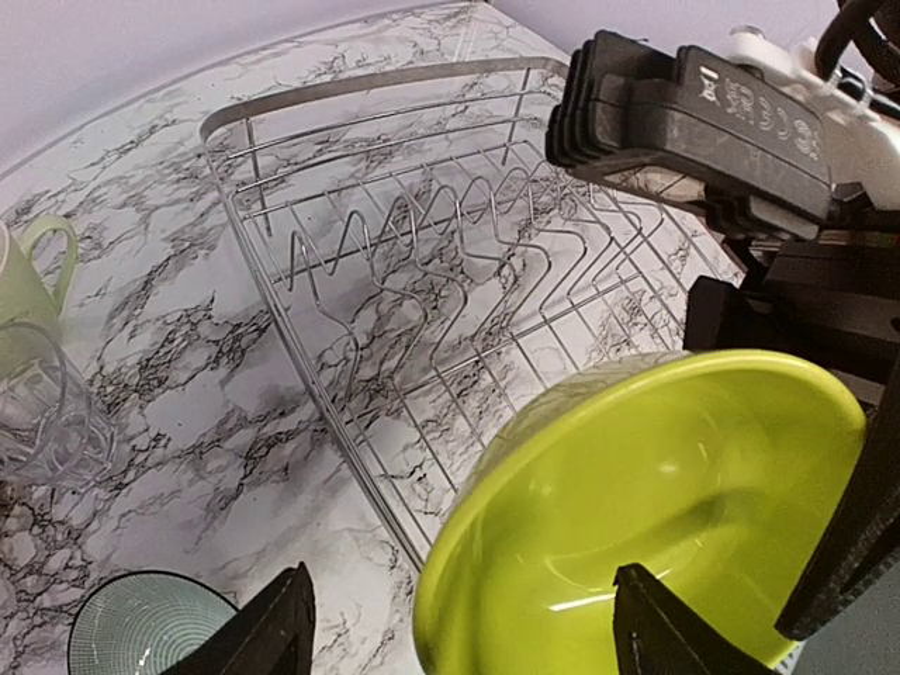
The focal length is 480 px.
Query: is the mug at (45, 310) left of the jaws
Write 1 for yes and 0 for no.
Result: 1
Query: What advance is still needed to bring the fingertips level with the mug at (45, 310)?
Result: Still 16.8 cm.
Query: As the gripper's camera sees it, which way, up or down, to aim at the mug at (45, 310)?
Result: Nudge it up.
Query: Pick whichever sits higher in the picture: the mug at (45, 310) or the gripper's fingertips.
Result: The mug at (45, 310) is higher in the picture.
